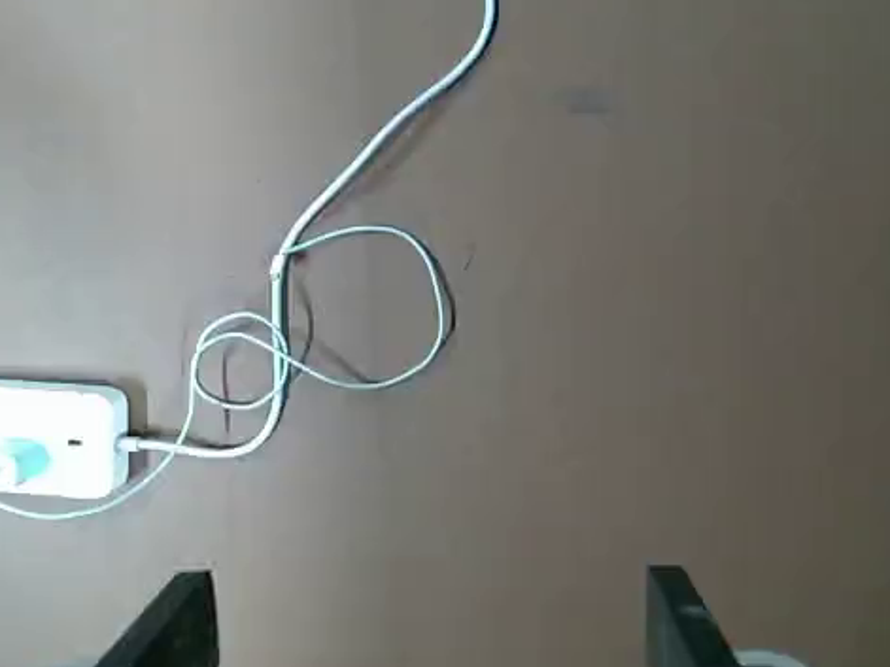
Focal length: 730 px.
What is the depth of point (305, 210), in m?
0.585
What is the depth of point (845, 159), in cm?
57.3
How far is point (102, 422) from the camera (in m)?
0.581
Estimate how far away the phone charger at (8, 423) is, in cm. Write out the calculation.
Physical size ≈ 8.8 cm
Edges: (5, 492), (11, 381)
Apparent size = sqrt((11 - 5)^2 + (492 - 381)^2) = 111 px
Distance = focal length * physical size / apparent size = 730 * 8.8 / 111 = 57.9 cm
